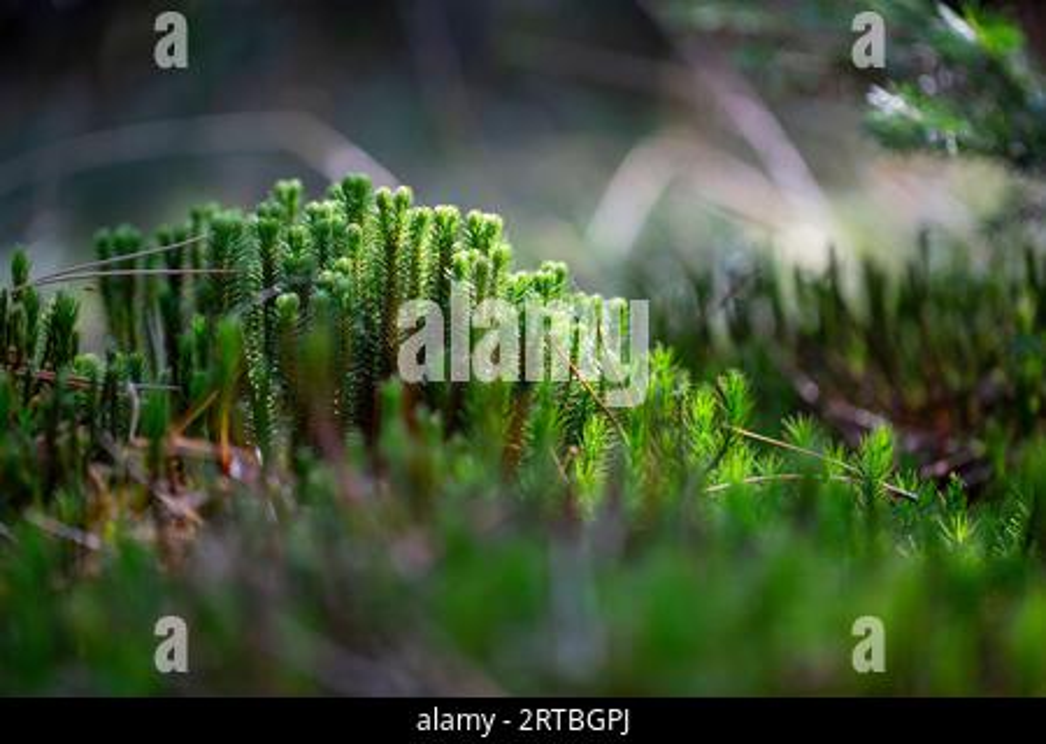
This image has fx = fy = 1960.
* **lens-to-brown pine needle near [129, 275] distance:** 623 millimeters
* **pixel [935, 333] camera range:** 752 millimeters
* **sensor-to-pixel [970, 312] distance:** 753 millimeters
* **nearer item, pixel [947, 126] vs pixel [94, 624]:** pixel [94, 624]
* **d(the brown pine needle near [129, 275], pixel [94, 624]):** 208 millimeters
